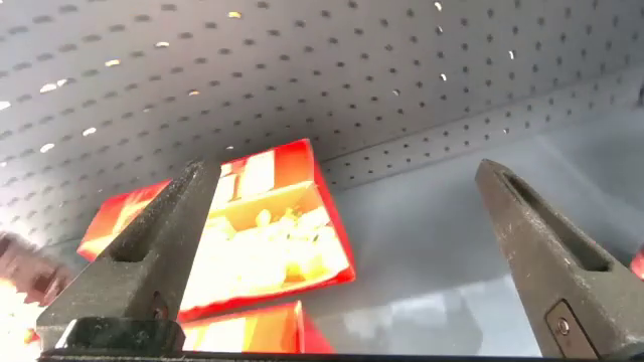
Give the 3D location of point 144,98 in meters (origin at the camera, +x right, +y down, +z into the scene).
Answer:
(-0.168, -0.082, 0.311)

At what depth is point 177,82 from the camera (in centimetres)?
30.5

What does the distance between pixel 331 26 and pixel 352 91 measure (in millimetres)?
67

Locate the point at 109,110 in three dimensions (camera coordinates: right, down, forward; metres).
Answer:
(-0.203, -0.071, 0.312)

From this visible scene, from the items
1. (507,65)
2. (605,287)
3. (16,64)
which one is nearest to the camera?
(605,287)

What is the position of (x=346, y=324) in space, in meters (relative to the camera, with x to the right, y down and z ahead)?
(0.023, 0.129, 0.304)

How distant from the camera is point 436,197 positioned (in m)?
0.375

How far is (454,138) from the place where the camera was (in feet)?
1.271

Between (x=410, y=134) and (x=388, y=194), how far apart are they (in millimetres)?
75

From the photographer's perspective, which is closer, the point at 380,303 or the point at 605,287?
the point at 605,287

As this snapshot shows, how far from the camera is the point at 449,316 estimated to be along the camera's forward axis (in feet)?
0.929

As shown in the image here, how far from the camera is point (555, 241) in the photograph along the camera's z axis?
0.081m

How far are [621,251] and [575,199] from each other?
63mm

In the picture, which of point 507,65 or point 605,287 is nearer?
point 605,287

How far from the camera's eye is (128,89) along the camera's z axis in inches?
11.92

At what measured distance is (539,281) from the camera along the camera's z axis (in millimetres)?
85

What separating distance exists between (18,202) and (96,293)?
0.424 meters

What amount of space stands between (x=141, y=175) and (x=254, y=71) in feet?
0.587

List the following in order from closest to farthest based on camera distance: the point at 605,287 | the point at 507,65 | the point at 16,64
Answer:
1. the point at 605,287
2. the point at 16,64
3. the point at 507,65

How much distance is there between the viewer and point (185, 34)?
27.6 centimetres

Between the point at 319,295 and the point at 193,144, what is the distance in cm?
20.5

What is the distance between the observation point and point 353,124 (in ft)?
1.179
